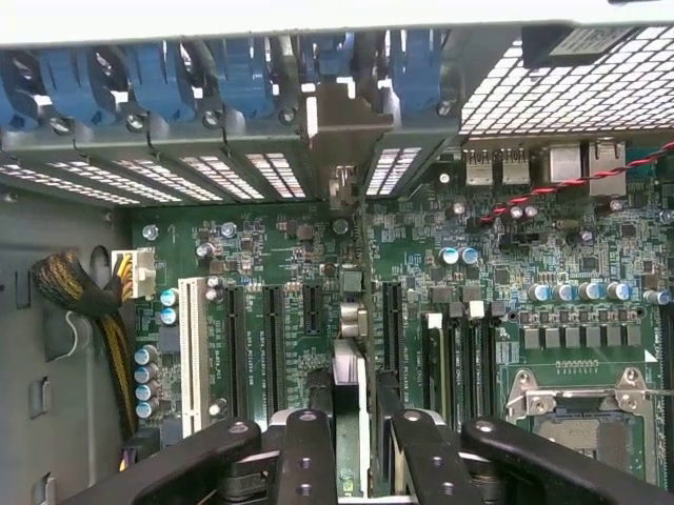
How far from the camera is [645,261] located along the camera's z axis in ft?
0.703

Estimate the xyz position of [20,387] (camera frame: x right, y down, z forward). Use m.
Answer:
(-0.116, 0.048, 0.151)

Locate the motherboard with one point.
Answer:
(591, 231)

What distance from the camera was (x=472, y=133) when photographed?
6.96 inches

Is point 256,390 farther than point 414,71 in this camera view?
Yes

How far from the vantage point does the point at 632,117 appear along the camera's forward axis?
162 millimetres

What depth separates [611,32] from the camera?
0.246 ft

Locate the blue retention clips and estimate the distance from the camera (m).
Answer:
(226, 74), 0.095 m

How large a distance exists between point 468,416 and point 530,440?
5.04 inches

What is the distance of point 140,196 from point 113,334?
0.068 metres

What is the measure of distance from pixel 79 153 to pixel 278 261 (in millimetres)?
115

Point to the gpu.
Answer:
(351,347)

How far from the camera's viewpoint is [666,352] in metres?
0.212

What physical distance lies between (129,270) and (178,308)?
0.109 ft

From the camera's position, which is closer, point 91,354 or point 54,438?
point 54,438

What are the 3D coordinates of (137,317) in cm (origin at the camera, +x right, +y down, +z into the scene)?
(-10.5, 3.2, 21.8)

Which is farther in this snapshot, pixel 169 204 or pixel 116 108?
pixel 169 204

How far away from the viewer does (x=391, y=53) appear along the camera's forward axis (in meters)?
0.097

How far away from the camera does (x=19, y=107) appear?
0.101m

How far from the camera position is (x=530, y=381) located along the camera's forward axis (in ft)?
0.702
